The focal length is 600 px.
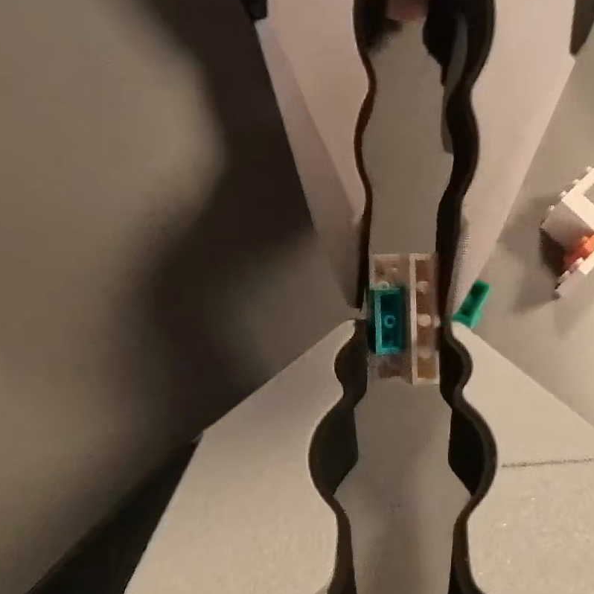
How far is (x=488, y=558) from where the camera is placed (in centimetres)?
6.9

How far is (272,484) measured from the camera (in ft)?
0.285

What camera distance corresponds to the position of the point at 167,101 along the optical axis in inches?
8.35

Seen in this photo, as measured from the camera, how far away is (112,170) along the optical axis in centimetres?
19.9

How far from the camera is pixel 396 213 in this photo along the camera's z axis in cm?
20.2

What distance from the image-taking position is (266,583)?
0.232 ft
